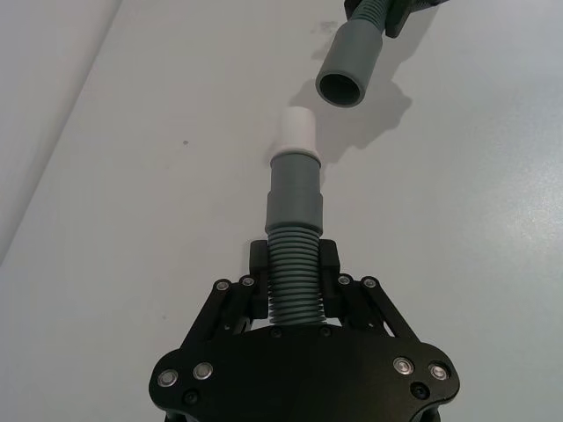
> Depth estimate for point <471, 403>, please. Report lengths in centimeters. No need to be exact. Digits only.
17
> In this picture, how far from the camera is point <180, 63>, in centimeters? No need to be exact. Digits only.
33
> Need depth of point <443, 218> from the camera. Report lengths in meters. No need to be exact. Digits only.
0.21
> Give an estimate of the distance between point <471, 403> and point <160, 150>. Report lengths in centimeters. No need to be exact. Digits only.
26
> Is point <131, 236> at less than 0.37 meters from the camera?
yes
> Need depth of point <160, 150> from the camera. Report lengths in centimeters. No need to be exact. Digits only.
27
